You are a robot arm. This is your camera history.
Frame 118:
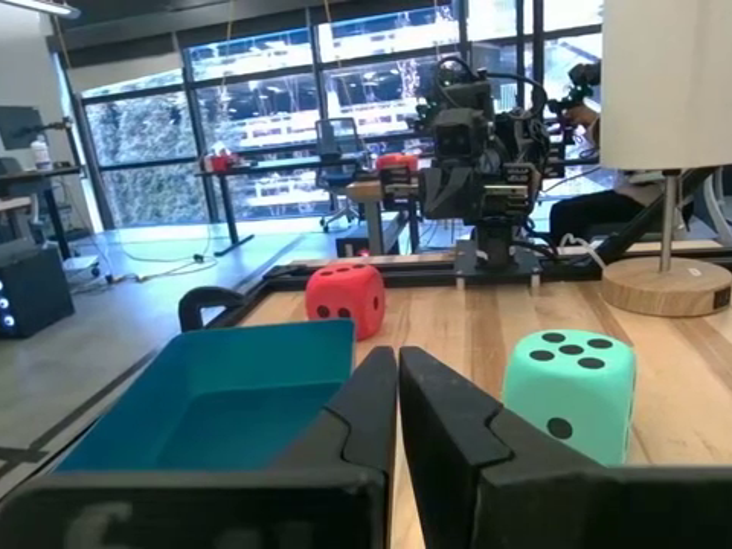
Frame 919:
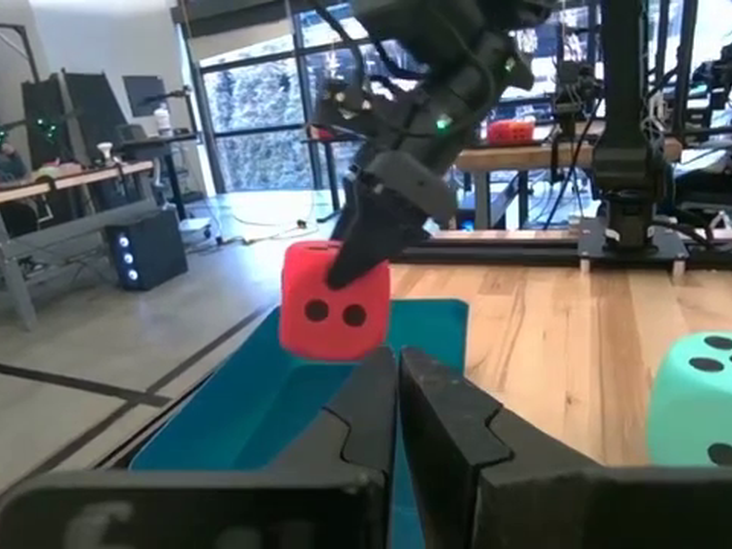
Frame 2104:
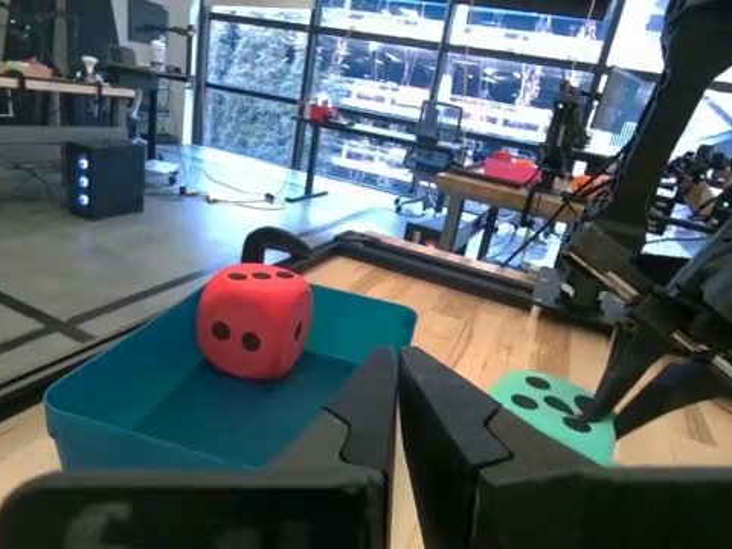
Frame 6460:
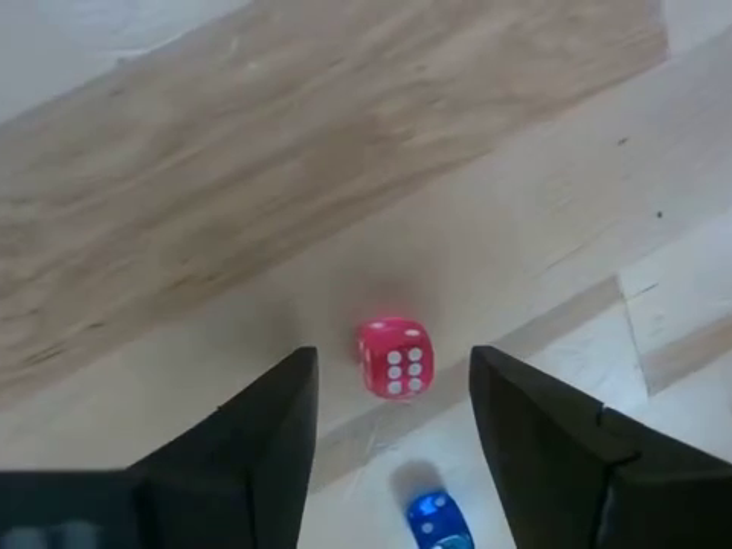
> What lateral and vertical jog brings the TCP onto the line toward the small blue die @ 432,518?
1.0 cm right, then 4.6 cm down
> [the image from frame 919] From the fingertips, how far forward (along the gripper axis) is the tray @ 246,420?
roughly 25.0 cm
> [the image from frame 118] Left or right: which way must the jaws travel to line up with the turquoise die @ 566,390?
right
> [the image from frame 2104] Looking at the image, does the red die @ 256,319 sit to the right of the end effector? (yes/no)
no
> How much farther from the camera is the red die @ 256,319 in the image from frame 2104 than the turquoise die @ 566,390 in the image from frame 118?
6.8 cm
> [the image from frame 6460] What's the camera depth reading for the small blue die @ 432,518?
roughly 12.7 cm
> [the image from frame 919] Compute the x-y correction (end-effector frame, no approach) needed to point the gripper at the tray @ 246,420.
10.2 cm left, then 19.5 cm down
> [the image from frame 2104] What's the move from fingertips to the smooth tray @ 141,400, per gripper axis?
16.5 cm left, then 14.8 cm down, then 20.6 cm forward
